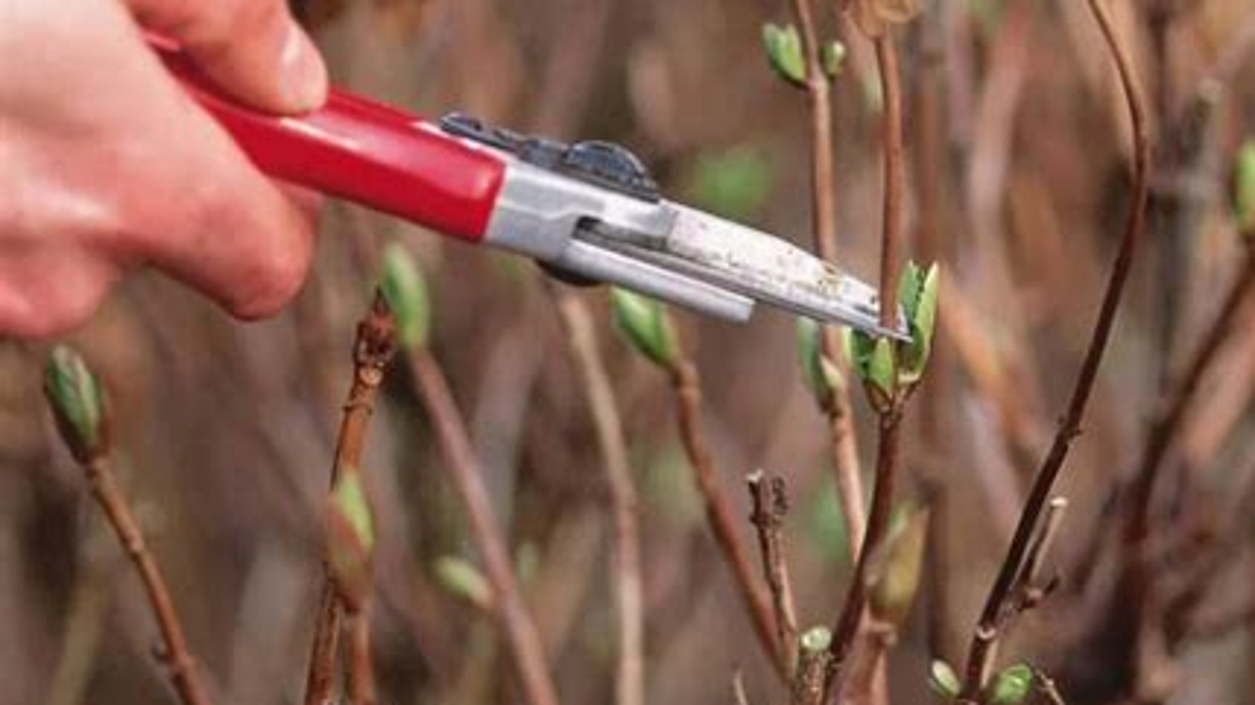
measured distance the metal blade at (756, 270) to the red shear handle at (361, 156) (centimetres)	6.8
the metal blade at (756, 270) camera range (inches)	23.9
